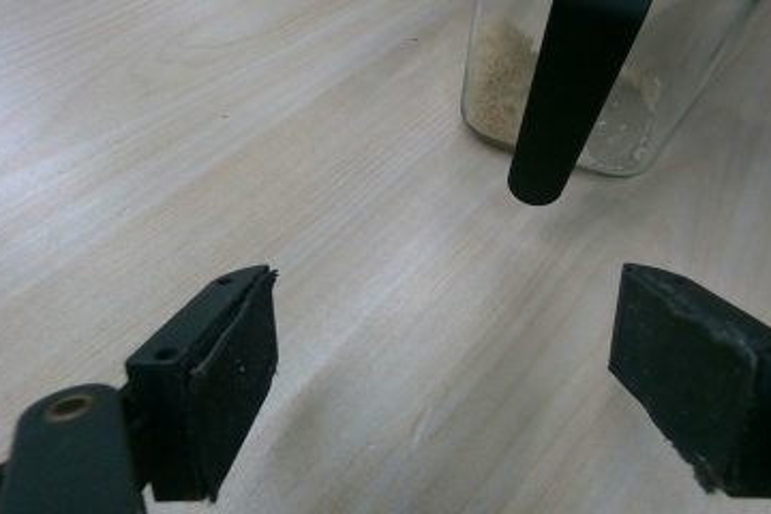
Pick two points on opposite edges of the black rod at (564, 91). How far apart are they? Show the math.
Real span ≈ 1.7 cm
Edge pixels: (534, 77), (600, 108)
Span in the image = √((600 − 534)² + (108 − 77)²) = 73 px
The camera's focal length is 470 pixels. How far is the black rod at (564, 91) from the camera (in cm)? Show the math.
Distance = focal length × real span ÷ span in the image = 470 × 1.7 ÷ 73 = 10.9 cm
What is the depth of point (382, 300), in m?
0.135
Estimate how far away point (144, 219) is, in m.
0.148
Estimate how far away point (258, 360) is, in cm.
8.4
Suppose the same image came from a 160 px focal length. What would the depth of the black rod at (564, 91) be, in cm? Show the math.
Distance = focal length × real span ÷ span in the image = 160 × 1.7 ÷ 73 = 3.7 cm
